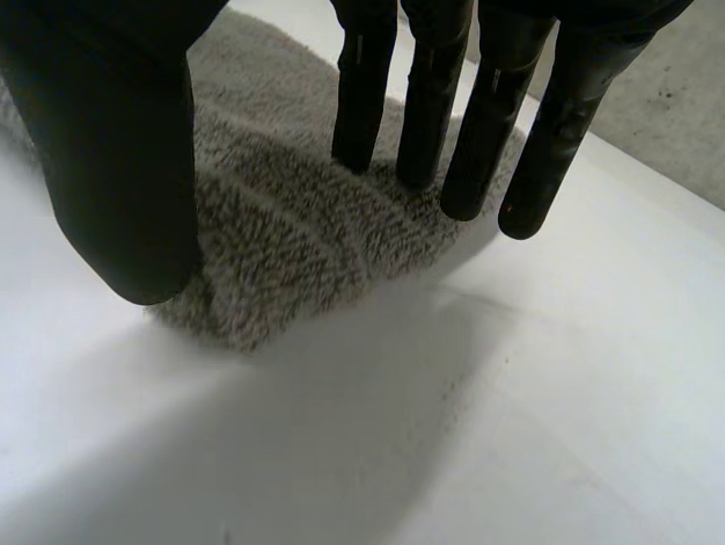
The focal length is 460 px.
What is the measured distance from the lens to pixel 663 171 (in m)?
0.568

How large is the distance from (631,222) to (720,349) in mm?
133

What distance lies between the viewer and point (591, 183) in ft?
1.282

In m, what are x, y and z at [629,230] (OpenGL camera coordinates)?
(0.195, 0.031, -0.332)

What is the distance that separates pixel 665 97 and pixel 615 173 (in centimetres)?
17.9

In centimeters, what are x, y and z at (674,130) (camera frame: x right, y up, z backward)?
(37.9, 17.2, -54.8)

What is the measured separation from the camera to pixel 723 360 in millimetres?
238

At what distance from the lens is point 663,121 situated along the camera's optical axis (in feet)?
1.809

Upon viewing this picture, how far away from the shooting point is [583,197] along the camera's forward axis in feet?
1.147

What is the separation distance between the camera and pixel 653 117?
1.825 ft

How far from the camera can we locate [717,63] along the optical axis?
0.506 meters

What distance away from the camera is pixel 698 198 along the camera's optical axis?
54.0 cm
